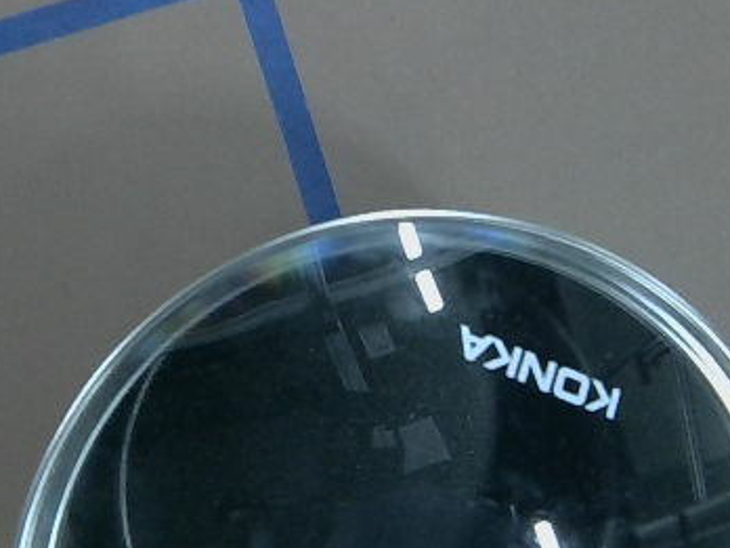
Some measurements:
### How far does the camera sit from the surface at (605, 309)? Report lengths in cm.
22.9

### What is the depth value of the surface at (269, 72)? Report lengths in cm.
28.8

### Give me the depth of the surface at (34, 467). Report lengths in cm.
29.4

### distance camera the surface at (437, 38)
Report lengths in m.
0.293

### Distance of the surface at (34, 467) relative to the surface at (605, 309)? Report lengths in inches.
6.9

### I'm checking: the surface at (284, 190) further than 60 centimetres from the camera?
no

